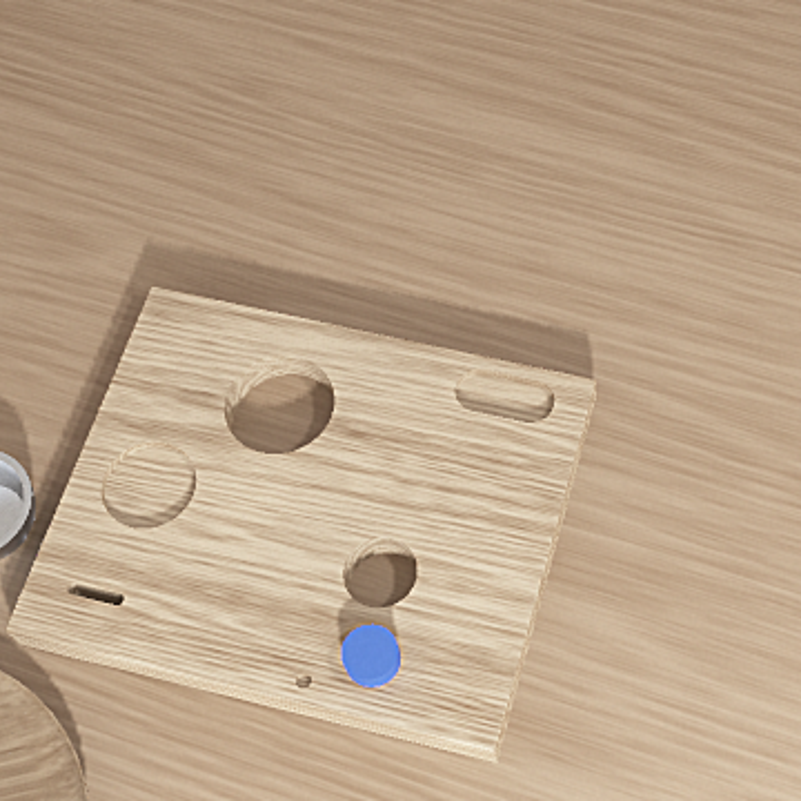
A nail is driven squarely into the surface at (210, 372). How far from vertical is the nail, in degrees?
0

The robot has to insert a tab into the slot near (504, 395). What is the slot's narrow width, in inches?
0.9

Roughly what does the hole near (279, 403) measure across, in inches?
2.0

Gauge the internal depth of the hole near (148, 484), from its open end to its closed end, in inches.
0.2

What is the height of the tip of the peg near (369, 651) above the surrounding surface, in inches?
0.4

